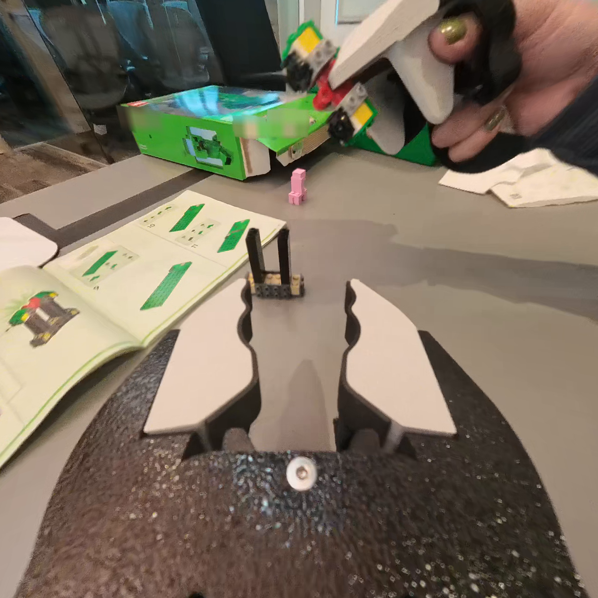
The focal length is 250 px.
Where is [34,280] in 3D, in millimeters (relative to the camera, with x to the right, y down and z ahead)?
(-245, -17, 232)

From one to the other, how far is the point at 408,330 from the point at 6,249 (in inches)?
16.56

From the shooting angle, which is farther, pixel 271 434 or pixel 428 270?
pixel 428 270

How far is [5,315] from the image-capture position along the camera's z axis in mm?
204

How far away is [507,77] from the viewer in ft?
0.422

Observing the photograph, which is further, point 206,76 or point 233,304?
point 206,76

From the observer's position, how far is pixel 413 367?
0.255ft

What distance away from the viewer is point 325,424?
16.0cm

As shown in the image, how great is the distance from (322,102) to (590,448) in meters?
0.248

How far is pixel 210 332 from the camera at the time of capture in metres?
0.090

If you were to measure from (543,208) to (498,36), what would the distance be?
29.9 centimetres

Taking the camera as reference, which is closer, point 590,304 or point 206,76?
point 590,304

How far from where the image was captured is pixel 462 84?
0.138 meters

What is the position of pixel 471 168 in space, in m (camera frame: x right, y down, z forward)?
(0.130, -0.098, 0.190)

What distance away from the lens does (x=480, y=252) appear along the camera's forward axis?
0.268m

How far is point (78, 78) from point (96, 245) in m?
3.048

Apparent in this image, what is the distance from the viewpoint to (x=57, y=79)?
2352 mm

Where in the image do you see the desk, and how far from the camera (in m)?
(453, 307), 0.219 m
